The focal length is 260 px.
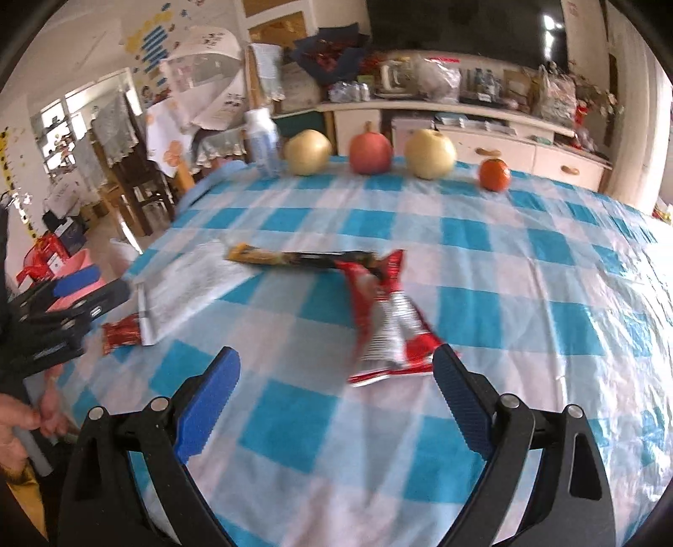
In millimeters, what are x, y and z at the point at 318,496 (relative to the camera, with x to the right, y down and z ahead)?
(-12, 128, 112)

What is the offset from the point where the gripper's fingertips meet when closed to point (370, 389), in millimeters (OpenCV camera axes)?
(20, 37, 31)

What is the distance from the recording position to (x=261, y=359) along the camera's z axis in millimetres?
188

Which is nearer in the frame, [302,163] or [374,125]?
[302,163]

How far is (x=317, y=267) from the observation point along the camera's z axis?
25.2 cm

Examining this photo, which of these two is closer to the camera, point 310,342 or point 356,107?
point 310,342

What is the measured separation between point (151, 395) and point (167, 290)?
11.2 cm

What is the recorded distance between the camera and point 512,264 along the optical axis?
0.217 metres

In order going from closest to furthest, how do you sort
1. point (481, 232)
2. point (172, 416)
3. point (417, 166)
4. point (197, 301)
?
point (172, 416)
point (197, 301)
point (481, 232)
point (417, 166)

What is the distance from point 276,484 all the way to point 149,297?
224 millimetres

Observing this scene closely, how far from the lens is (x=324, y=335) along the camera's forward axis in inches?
7.74

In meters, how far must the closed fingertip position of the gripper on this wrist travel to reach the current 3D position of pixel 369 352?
0.033

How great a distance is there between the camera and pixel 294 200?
1.192ft

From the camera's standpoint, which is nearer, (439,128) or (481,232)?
(481,232)

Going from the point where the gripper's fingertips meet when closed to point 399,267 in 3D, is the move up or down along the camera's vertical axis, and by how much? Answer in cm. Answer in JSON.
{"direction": "up", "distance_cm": 4.5}

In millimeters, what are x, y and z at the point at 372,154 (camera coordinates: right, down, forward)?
(51, -189, 360)

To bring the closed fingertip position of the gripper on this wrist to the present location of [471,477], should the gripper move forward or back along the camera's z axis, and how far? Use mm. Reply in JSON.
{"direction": "back", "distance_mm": 25}

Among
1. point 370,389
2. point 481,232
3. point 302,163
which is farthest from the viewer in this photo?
point 302,163

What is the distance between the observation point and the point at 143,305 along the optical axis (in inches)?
8.68

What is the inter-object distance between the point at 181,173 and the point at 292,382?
146.6cm

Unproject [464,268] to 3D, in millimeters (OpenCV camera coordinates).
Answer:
(119, -10, 225)

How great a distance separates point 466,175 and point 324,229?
0.256 m

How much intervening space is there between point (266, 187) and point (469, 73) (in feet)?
4.761

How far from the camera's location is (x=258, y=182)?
1.457 feet

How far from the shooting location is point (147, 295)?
0.746ft

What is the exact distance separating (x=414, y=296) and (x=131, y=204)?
6.077ft

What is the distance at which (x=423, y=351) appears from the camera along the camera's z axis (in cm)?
15.8
